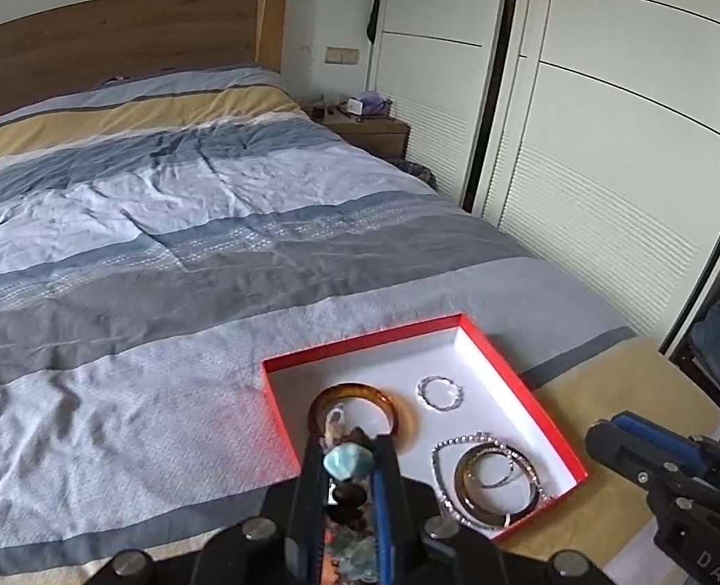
Given point <475, 488> and point <689, 343>, the farther one from the lens is point <689, 343>.
Straight-line distance, point <563, 124> to point <249, 73>: 110.0 cm.
When point <563, 124> and point <249, 73> are compared by camera distance, the farther is point <249, 73>.
Measured from the camera, the closer of point <677, 171> and point <210, 79> is point <677, 171>.
Along the camera's viewing axis, point <366, 307> is 45.9 cm out.
